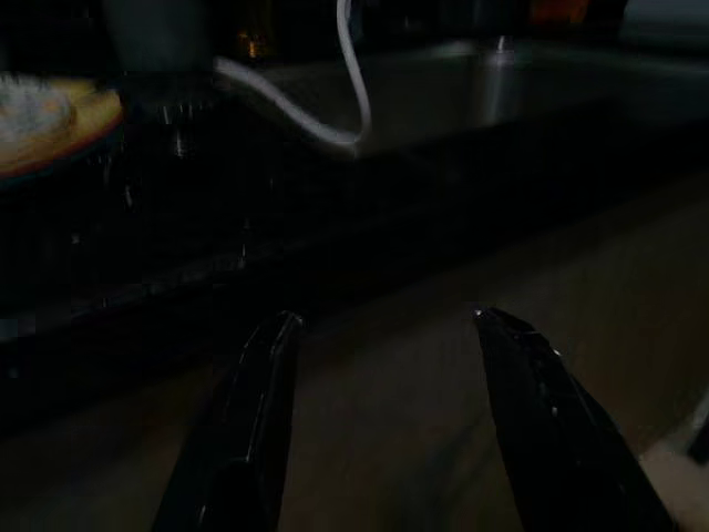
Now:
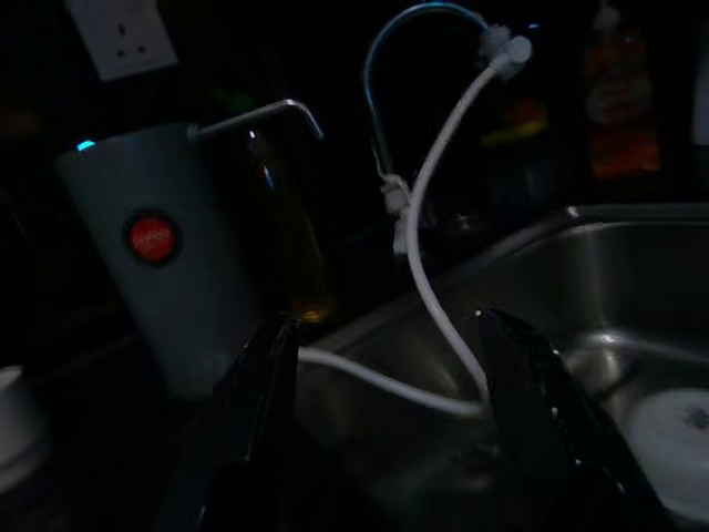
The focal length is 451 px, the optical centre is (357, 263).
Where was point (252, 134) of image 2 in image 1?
out of view
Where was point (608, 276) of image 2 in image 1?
[508, 102]
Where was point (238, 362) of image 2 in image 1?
on the gripper
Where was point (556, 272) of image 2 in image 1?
[469, 87]
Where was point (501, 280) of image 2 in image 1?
[420, 77]
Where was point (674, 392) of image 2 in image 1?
hidden
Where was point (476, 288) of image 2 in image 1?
[397, 75]
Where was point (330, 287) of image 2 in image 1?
[274, 32]
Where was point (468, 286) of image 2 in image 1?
[391, 71]
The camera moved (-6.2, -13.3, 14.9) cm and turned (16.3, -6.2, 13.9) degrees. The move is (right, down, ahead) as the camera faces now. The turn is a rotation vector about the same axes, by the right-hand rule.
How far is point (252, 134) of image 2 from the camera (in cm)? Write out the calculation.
Match in image 1: out of view, so can't triangulate
Depth by eye ≈ 47.2 cm
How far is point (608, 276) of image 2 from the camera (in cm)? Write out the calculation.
Match in image 1: (508, 102)
Lens distortion: small
Corrected for the turn = (508, 102) rotated by (-16.3, 6.2, -13.9) degrees = (524, 197)
Shift in x = 524 − 608 = -84 px
Pixels from centre = 524 − 357 = 167 px
Depth = (focal length × move right − pixels from centre × move ahead) ÷ shift = (451 × (-6.2) − 167 × 14.9) ÷ (-84) = (-2796.2 − 2488.3) ÷ (-84) = -5284.5 ÷ (-84) = 62.9 cm
